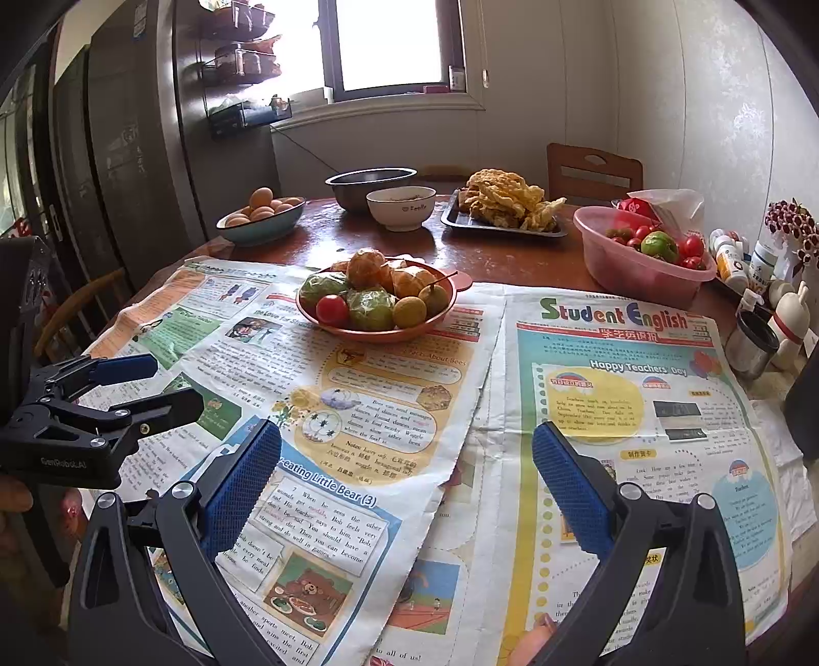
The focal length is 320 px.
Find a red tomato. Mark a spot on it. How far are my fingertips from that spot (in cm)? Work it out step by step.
Where the fingertips would meet: at (408, 425), depth ≈ 12.9 cm
Red tomato: at (331, 309), depth ≈ 25.2 cm
Ahead = object depth - fingertip depth = 25.2 - 12.9 = 12.3 cm
Right of the fingertips ≈ -6.2 cm
Down from the fingertips ≈ -6.0 cm
Distance = √(ahead² + right² + down²) = √(12.3² + (-6.2)² + (-6.0)²) = 15.0 cm
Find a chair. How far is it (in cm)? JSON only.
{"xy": [593, 174], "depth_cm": 93.5}
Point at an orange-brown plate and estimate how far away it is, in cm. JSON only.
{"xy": [449, 303], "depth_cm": 26.3}
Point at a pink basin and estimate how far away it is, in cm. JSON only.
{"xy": [634, 266], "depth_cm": 25.9}
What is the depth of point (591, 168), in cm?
90.2
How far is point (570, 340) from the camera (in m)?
0.256
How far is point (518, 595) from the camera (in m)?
0.111
